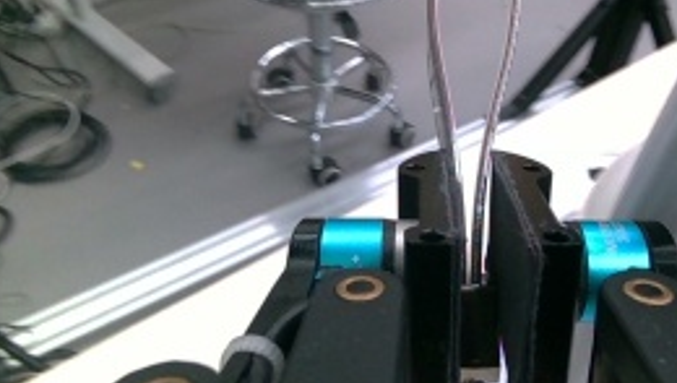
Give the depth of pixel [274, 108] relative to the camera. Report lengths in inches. 53 inches
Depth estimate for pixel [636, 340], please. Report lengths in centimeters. 6 centimeters
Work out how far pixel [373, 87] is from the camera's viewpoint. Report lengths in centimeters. 136 centimeters
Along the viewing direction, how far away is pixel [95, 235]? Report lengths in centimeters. 117 centimeters
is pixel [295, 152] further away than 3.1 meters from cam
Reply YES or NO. NO
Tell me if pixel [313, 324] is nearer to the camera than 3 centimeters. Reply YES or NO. NO
